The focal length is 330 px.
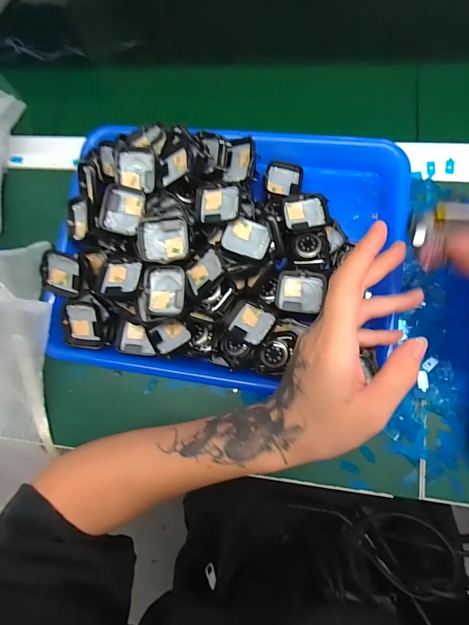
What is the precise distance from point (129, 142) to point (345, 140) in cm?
21.0

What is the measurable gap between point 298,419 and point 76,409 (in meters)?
0.241

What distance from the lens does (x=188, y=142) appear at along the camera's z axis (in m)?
0.292

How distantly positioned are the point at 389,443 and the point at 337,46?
0.963 m

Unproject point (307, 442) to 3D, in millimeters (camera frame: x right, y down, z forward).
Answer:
(46, 83, 210)

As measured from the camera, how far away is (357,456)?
29.9 centimetres

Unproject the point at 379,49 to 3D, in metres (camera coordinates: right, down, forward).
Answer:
(0.358, -0.653, 0.819)

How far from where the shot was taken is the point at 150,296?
0.291m

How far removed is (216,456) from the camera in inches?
9.13

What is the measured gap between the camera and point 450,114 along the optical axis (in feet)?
3.706

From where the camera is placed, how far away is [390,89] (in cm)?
89.8

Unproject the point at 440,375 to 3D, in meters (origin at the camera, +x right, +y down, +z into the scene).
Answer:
(0.186, 0.057, 0.298)

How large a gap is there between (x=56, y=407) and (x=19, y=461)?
0.087 metres

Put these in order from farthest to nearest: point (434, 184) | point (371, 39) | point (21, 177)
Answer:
point (371, 39)
point (21, 177)
point (434, 184)

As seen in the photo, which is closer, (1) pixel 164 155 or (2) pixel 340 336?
(2) pixel 340 336

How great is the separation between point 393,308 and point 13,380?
36.1 centimetres

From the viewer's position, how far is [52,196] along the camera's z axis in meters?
0.425

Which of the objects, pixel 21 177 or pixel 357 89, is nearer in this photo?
pixel 21 177

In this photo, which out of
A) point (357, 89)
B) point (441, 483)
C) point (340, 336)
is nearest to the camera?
point (340, 336)

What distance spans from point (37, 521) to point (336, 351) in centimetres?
25.9

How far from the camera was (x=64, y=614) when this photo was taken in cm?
22.0

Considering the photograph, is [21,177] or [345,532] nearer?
[345,532]

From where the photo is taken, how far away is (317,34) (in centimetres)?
83.6
